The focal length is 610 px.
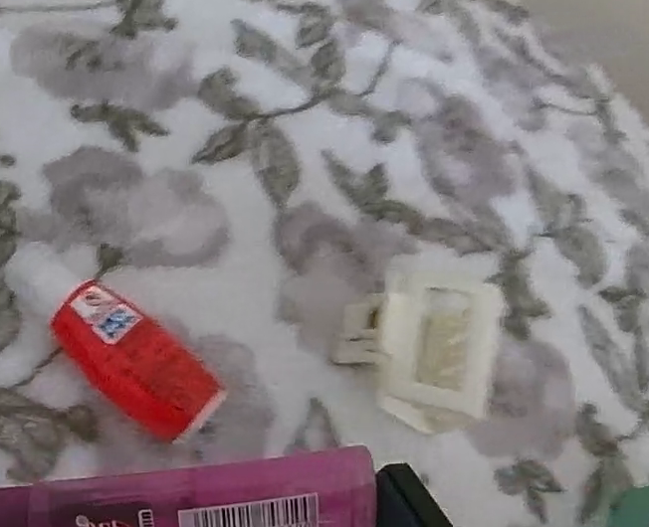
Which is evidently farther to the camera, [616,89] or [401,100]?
[616,89]

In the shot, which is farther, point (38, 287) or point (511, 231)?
point (511, 231)

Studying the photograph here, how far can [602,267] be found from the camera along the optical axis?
29.8 centimetres

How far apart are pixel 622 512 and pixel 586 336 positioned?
0.082m

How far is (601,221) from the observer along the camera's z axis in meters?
0.318

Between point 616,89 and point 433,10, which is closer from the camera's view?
point 433,10

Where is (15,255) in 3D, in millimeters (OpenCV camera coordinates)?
(-99, -4, 180)

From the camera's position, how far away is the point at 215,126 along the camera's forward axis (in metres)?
0.238

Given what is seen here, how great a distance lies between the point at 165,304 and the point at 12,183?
7.0 cm

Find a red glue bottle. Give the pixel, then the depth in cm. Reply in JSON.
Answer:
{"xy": [137, 359], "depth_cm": 16.4}

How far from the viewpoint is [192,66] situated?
24.9 cm

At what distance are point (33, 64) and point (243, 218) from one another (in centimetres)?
10.7

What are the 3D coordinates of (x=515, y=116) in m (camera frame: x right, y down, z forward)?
(0.110, -0.081, 0.327)

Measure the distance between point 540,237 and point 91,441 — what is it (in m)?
0.222

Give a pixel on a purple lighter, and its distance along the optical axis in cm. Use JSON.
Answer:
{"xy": [164, 525], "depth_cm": 9.9}

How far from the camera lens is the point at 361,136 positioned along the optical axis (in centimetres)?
26.7

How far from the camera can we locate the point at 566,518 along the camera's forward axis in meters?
0.225

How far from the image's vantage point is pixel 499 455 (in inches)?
8.80

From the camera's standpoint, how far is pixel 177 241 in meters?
0.208
